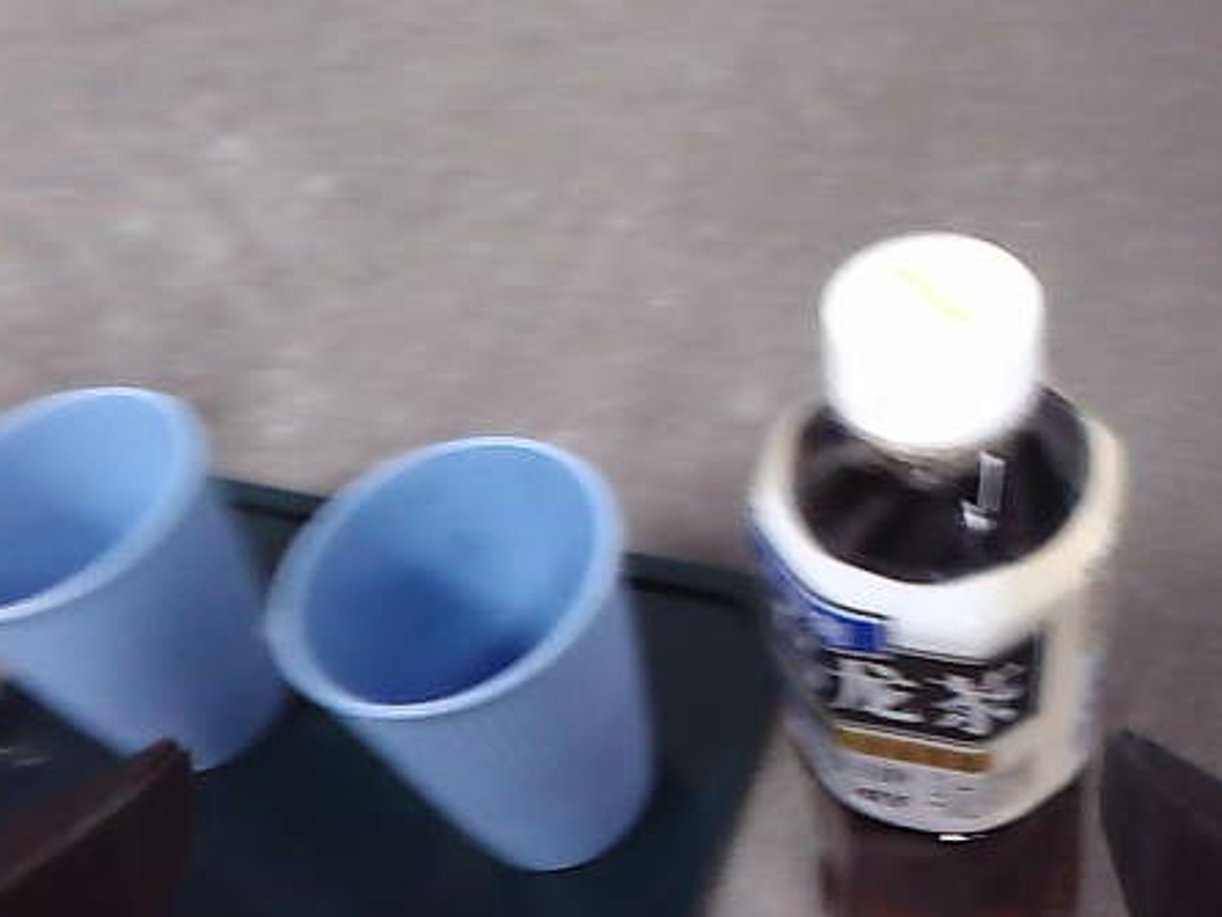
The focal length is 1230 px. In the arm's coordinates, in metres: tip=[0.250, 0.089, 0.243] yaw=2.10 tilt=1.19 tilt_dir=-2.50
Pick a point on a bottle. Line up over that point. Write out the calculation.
Bottle: pixel (937, 509)
Spot straight below the gripper: below the image
Offset right in the image ≈ 0.035 m
Offset up in the image ≈ 0.066 m
Image right, in the arm's axes = (cos(yaw), sin(yaw)) = (cos(2.10), sin(2.10)) = (-0.505, 0.863)
Image up, in the arm's axes = (-sin(yaw), cos(yaw)) = (-0.863, -0.505)
Move = offset right · image right + offset up · image up = 0.035 · (-0.505, 0.863) + 0.066 · (-0.863, -0.505) = (-0.075, -0.003) m
New position = tip + move = (0.250, 0.089) + (-0.075, -0.003) = (0.175, 0.086) m
Distance to move = √((-0.075)² + (-0.003)²) = 0.075 m
Lined up before moving (within 0.02 m)? 0.075 ≥ 0.02, so no
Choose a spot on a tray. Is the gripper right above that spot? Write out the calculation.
Tray: pixel (328, 893)
Spot straight below the gripper: below the image
Offset right in the image ≈ -0.145 m
Offset up in the image ≈ 0.106 m
Image right, in the arm's axes = (cos(yaw), sin(yaw)) = (cos(2.10), sin(2.10)) = (-0.505, 0.863)
Image up, in the arm's axes = (-sin(yaw), cos(yaw)) = (-0.863, -0.505)
Move = offset right · image right + offset up · image up = -0.145 · (-0.505, 0.863) + 0.106 · (-0.863, -0.505) = (-0.018, -0.179) m
New position = tip + move = (0.250, 0.089) + (-0.018, -0.179) = (0.232, -0.090) m
Distance to move = √((-0.018)² + (-0.179)²) = 0.180 m
Lined up (within 0.02 m)? 0.180 ≥ 0.02, so no
